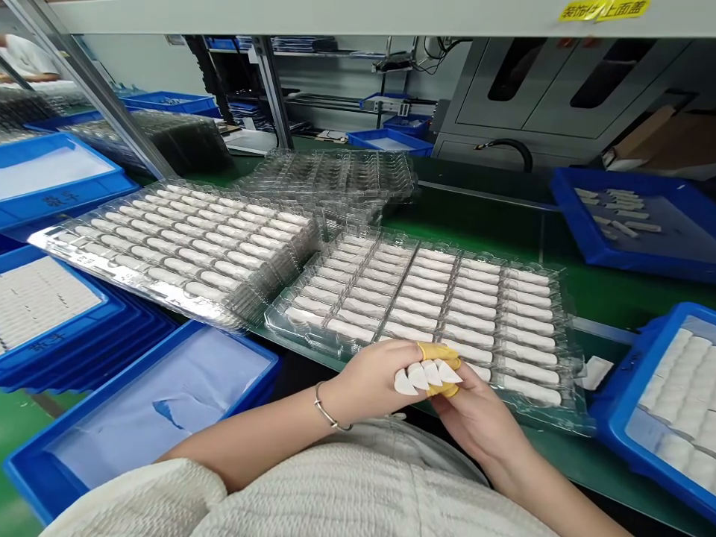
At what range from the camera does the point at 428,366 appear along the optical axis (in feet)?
0.726

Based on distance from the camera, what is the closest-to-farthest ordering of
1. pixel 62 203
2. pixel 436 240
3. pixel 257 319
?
1. pixel 257 319
2. pixel 436 240
3. pixel 62 203

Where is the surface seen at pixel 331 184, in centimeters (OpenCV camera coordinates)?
(-8.1, -33.1, 69.3)

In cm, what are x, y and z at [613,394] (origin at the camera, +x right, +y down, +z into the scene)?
(37.4, 24.5, 36.3)

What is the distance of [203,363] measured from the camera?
2.450ft

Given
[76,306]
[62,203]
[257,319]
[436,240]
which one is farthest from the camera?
[76,306]

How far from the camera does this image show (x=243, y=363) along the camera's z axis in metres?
0.731

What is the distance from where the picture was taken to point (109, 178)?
64.8 centimetres

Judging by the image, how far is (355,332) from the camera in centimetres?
38.7

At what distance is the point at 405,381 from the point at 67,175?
1.323 meters

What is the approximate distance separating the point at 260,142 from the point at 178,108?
655 millimetres

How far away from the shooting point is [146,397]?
26.66 inches

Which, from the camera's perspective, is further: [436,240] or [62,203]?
[62,203]

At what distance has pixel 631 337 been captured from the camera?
0.488 metres

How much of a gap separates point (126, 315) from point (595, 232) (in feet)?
4.741

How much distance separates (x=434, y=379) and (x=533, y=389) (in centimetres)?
24.6

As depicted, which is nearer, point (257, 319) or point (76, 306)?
point (257, 319)

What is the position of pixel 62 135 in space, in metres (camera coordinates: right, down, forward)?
(-1.106, -0.656, 0.808)

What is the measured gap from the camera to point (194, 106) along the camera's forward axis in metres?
1.433

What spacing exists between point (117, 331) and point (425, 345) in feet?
3.486

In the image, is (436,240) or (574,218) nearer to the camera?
(436,240)

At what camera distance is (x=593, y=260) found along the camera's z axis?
600 mm

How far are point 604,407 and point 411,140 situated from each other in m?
2.065
